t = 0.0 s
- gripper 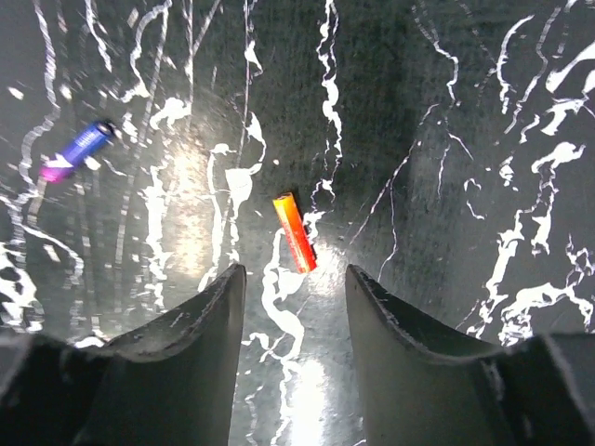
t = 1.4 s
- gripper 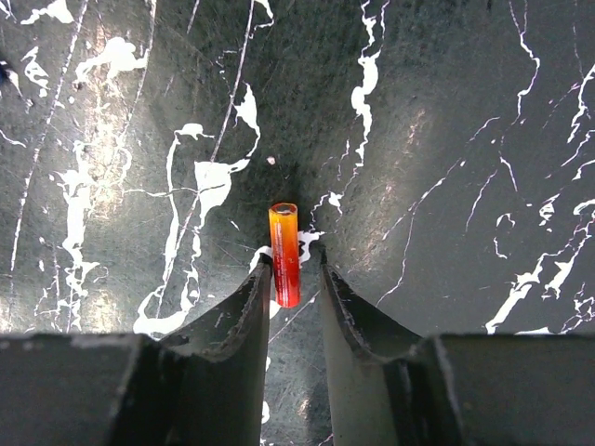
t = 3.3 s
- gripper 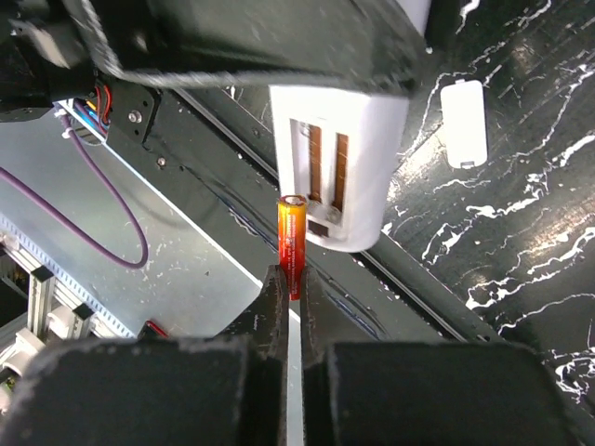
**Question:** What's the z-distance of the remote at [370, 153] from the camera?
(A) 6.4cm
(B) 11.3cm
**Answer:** B

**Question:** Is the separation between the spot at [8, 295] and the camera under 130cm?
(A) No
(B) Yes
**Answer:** A

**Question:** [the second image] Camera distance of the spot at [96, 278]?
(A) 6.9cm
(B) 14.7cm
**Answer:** B

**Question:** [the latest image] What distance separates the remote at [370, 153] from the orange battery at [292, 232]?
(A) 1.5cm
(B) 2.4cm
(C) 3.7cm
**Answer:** C

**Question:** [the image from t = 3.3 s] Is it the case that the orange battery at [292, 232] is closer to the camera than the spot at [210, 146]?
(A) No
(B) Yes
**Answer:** B

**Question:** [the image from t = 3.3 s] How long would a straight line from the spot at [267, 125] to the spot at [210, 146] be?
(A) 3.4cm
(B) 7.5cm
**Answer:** B

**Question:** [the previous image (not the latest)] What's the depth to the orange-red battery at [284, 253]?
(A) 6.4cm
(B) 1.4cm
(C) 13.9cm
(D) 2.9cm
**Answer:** C

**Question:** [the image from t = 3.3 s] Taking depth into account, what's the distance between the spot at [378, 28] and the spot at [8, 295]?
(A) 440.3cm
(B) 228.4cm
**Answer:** B

